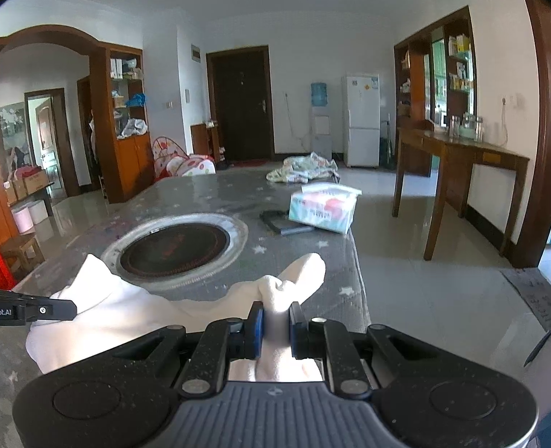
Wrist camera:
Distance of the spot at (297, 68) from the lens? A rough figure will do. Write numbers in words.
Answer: three hundred seventy-seven centimetres
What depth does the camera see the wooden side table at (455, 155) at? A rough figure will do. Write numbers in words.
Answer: one hundred twenty-seven centimetres
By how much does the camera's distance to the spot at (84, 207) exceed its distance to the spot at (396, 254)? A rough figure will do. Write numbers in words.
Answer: one hundred fifty-two centimetres
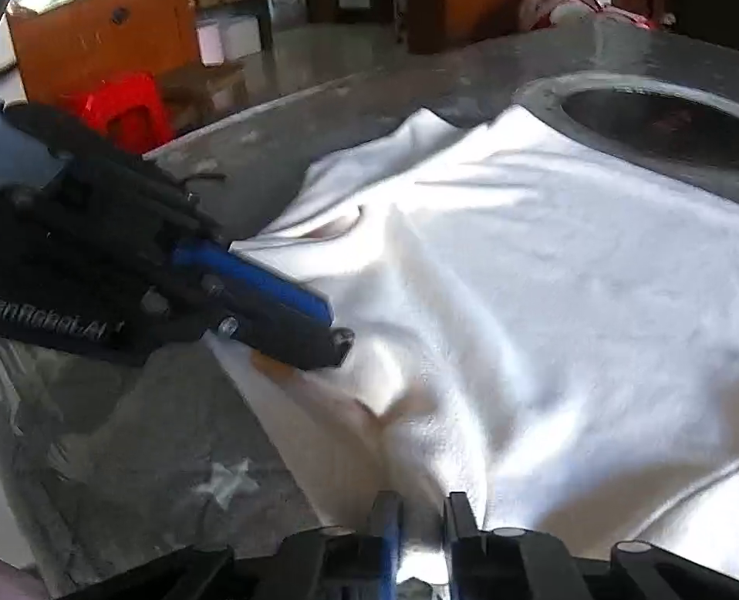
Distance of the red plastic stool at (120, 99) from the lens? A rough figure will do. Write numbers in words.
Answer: one hundred seventy centimetres
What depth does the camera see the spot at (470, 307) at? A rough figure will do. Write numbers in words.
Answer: twenty-five centimetres
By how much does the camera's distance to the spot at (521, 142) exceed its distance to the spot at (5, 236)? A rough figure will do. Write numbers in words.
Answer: twenty-nine centimetres
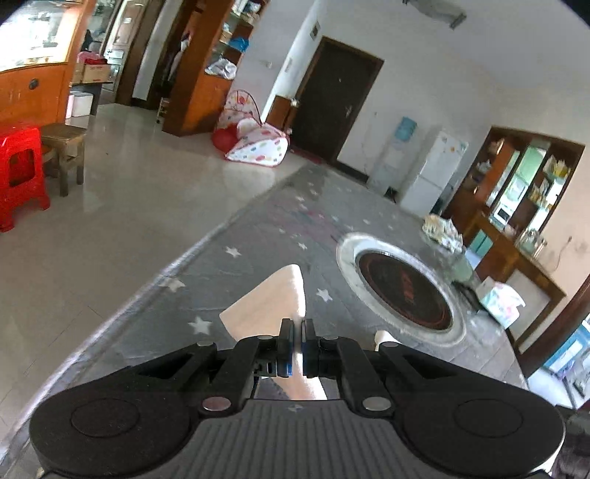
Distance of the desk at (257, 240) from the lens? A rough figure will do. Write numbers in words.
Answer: forty-three centimetres
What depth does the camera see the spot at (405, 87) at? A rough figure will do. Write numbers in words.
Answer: three hundred thirty-nine centimetres
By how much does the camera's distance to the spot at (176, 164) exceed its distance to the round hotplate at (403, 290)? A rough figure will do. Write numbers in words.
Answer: one hundred seventy centimetres
